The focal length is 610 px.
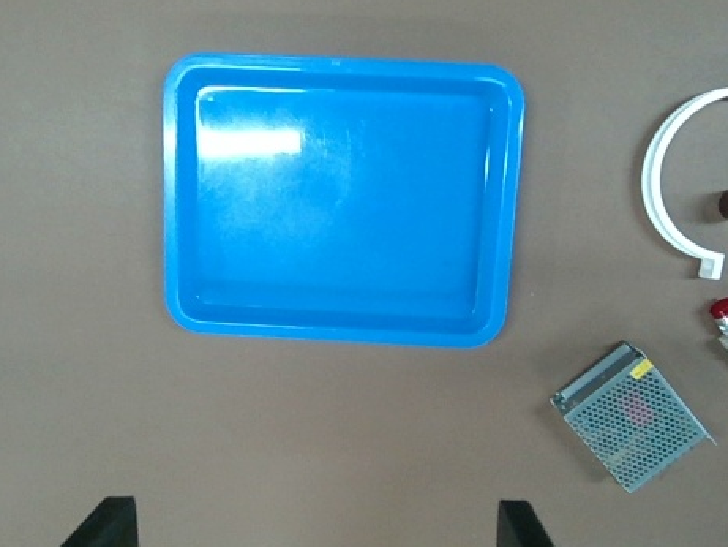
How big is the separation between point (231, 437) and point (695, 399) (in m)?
0.49

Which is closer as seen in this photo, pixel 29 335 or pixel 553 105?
pixel 553 105

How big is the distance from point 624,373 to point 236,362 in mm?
392

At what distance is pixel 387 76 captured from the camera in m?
0.57

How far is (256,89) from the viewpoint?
0.60 meters

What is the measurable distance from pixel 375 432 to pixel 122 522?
0.53 meters

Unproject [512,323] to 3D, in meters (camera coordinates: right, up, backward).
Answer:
(0.152, -0.051, -0.629)

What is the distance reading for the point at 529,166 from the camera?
1.988 ft

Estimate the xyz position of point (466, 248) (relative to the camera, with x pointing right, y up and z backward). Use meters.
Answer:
(0.103, 0.024, -0.618)

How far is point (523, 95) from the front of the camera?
568 mm

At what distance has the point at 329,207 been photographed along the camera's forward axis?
613 millimetres

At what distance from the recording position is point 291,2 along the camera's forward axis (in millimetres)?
586

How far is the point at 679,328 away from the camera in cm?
62.7

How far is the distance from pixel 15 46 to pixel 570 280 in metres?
0.59

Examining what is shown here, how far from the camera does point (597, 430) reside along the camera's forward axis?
60.5cm

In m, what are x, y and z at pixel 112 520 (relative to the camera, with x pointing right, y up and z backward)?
(-0.056, -0.055, -0.133)

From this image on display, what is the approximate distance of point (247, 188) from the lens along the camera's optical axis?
2.003ft

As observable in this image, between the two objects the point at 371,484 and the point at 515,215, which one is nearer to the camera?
the point at 515,215

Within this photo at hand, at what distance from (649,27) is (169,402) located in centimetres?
60.5

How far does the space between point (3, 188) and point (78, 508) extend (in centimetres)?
35.4
